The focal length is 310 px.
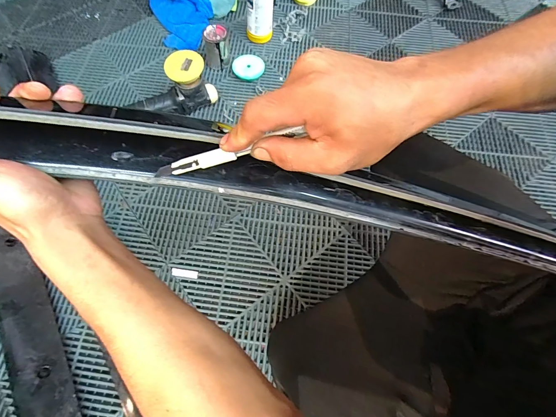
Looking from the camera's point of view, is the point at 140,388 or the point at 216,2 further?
the point at 216,2

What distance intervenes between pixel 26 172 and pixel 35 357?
1.935 feet

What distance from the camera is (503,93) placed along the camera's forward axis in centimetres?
22.5

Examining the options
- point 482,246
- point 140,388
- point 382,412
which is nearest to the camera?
point 140,388

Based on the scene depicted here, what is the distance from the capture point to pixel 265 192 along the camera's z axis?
0.909 ft

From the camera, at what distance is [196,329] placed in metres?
0.234

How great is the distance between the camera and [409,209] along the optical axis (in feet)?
1.084

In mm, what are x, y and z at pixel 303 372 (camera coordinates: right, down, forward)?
(38, 256, 481)

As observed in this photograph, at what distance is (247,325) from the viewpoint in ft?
2.214

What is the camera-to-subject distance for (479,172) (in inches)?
18.74

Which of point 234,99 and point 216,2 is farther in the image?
point 216,2

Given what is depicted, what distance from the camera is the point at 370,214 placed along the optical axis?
310mm

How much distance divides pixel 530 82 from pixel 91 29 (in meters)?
1.223

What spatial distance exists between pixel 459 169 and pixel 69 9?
1.308 meters

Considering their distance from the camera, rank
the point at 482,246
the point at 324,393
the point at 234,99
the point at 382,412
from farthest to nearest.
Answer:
the point at 234,99
the point at 324,393
the point at 382,412
the point at 482,246

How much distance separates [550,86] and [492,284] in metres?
0.294

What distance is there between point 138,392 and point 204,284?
491 millimetres

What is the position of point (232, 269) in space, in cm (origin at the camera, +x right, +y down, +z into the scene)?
(-10.9, 14.3, 71.3)

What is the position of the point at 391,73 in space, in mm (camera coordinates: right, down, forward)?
(74, -90, 206)

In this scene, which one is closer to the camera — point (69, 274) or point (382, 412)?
point (69, 274)

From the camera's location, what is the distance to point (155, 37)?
0.978 metres

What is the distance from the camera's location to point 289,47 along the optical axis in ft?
3.264

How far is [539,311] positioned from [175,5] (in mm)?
1183
